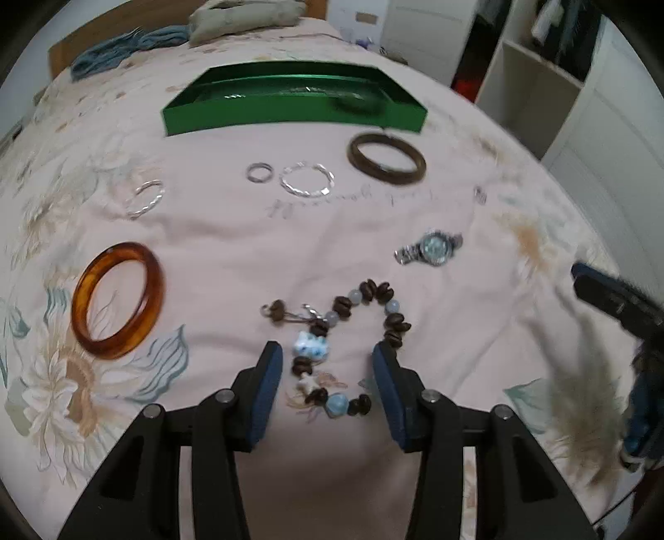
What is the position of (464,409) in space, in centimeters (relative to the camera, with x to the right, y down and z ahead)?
(4.8, 4.6, 7.2)

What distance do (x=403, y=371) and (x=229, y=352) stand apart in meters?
0.079

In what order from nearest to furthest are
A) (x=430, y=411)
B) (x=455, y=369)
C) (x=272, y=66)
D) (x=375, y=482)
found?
(x=430, y=411)
(x=375, y=482)
(x=455, y=369)
(x=272, y=66)

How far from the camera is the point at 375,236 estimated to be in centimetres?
16.1

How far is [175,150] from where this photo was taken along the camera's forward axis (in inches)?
7.48

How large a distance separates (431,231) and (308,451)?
157 mm

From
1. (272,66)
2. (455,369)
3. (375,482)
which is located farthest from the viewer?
(272,66)

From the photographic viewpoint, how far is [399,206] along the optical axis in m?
0.179

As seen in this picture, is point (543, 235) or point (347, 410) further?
point (543, 235)

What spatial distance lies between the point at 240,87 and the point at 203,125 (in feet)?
0.527

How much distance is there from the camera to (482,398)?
11.7 cm

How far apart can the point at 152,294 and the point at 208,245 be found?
4.6 cm

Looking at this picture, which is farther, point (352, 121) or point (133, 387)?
point (352, 121)

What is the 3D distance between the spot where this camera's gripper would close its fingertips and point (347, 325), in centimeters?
1.5

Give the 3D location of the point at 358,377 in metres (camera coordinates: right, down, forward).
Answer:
(0.014, 0.047, 0.116)

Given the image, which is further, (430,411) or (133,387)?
(133,387)

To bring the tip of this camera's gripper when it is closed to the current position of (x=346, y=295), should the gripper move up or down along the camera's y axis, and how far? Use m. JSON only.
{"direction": "up", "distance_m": 0.026}

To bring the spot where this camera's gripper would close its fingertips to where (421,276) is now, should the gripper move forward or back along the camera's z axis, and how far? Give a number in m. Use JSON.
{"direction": "forward", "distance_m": 0.019}

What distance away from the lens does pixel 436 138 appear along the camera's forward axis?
255mm

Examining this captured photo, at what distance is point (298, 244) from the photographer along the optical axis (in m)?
0.149

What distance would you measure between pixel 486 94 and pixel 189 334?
5.157 ft

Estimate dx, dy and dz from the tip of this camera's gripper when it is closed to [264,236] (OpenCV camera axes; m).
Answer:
(-0.038, -0.061, 0.019)

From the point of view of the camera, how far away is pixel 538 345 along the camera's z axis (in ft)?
0.445

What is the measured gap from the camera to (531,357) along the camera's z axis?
131mm

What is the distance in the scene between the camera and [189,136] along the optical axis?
204mm

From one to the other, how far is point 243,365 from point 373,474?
81mm

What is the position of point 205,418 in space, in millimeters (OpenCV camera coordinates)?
(-37, 42, 62)
